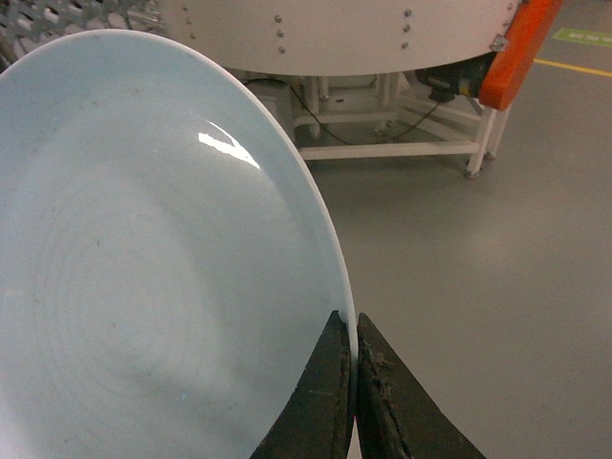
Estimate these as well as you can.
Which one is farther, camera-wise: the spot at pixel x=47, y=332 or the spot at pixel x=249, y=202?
The spot at pixel x=47, y=332
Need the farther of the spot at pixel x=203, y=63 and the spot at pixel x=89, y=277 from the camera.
The spot at pixel x=89, y=277
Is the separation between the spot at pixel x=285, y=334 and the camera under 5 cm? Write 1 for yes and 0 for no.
0
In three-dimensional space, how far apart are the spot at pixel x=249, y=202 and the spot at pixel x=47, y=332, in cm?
Approx. 10.1 cm
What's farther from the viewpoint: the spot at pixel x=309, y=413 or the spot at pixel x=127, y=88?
The spot at pixel x=127, y=88
